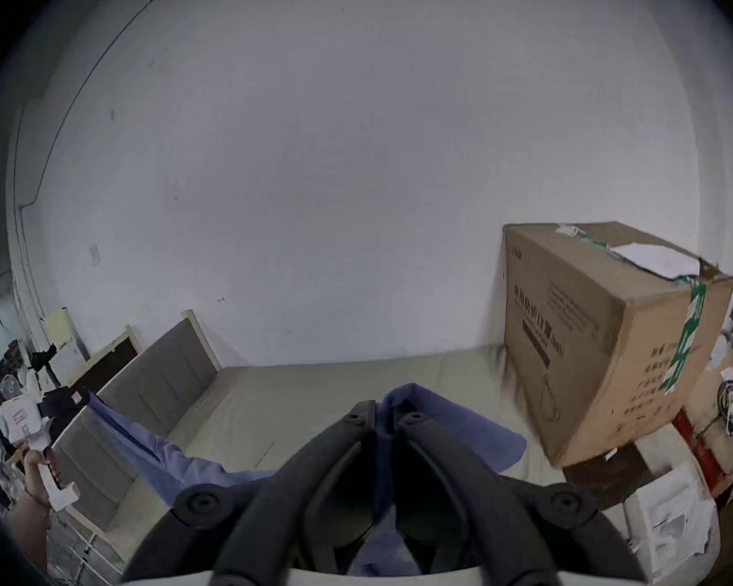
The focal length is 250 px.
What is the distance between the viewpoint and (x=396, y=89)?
651 mm

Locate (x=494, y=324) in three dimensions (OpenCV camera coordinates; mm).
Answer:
(528, 130, 941)

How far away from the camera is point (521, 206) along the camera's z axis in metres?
0.741

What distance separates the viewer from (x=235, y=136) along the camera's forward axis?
77.7cm

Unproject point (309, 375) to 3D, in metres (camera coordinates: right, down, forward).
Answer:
(-0.259, 0.367, 1.062)

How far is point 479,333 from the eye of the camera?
965mm

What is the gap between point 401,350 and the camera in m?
1.050

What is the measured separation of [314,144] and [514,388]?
43.25 inches

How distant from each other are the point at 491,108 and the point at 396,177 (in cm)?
42.2

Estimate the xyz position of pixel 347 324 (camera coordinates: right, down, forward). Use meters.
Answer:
(-0.081, 0.129, 1.035)

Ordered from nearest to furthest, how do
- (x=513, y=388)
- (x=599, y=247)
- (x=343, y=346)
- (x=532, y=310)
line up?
(x=599, y=247)
(x=532, y=310)
(x=513, y=388)
(x=343, y=346)

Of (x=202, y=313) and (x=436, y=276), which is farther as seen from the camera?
(x=202, y=313)

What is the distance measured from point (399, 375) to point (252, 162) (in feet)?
3.313

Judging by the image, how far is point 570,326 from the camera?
0.413 meters

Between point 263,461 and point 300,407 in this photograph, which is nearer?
point 263,461

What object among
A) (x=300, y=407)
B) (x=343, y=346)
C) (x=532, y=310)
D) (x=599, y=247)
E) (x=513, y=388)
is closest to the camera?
(x=599, y=247)

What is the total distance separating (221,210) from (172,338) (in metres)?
0.672

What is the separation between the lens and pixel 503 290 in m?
0.878

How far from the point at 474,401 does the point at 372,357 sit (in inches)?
19.52

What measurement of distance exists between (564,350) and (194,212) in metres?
1.417

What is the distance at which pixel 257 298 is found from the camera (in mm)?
1054

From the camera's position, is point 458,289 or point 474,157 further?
point 458,289

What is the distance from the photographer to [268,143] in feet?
2.562
